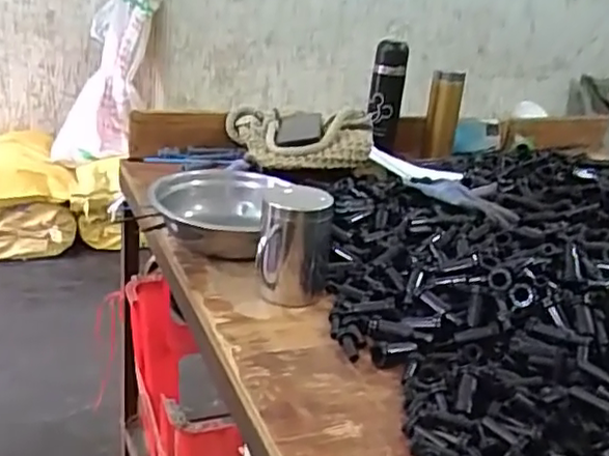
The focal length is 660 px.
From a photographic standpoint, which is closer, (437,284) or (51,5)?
(437,284)

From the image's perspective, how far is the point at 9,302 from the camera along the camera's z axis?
1897 millimetres

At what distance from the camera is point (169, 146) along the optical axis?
1175 mm

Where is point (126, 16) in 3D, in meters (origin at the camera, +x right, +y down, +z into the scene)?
(-0.679, -0.808, 2.480)

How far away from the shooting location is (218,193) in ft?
3.068

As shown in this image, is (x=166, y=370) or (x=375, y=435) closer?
(x=375, y=435)

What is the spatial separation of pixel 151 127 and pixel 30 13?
5.453 ft

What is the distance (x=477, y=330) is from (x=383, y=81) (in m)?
0.693

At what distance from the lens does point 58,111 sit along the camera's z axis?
2.600 m

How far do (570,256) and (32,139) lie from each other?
2.263m

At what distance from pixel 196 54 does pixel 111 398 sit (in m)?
1.504

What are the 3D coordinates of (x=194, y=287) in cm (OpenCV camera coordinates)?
(-12.6, 6.8, 74.8)

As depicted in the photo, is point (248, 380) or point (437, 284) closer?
point (248, 380)

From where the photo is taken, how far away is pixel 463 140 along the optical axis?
1361mm

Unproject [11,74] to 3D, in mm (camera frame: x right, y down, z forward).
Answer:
(-1086, -572, 2396)

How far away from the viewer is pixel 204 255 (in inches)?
32.23

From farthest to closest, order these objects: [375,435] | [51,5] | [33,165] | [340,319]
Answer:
[51,5]
[33,165]
[340,319]
[375,435]

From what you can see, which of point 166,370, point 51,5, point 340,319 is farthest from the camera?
point 51,5

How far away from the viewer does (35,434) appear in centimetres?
158.3

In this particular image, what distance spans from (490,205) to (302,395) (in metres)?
0.500

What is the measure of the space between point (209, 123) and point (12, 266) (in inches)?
52.63

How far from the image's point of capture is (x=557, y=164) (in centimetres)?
109.9

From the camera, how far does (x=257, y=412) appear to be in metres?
0.557
